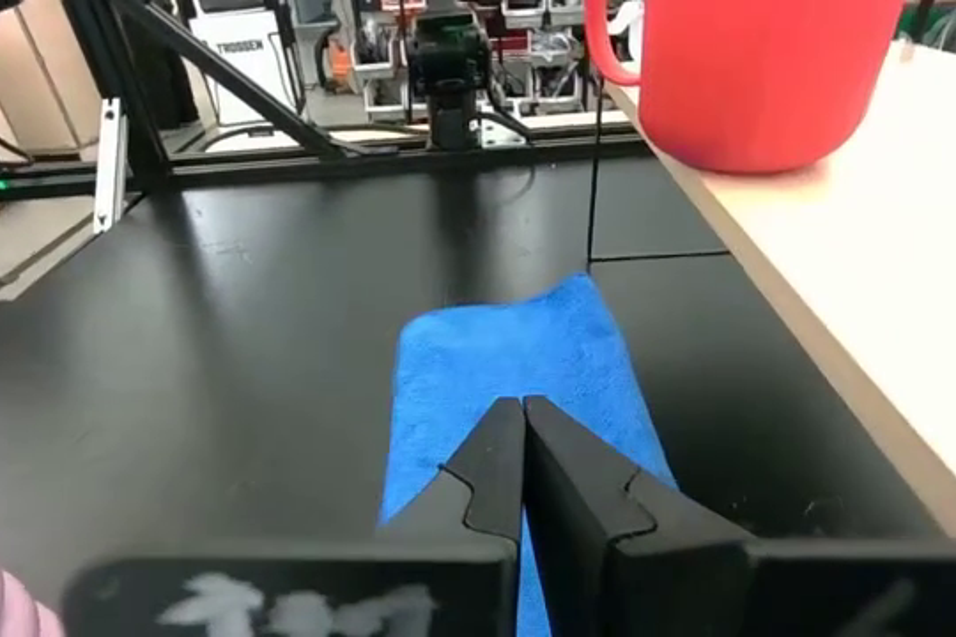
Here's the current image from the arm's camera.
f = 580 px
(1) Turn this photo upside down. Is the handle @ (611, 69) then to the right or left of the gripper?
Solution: left
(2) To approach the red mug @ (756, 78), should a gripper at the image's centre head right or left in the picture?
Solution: right
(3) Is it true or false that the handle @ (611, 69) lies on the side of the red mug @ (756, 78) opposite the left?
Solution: false
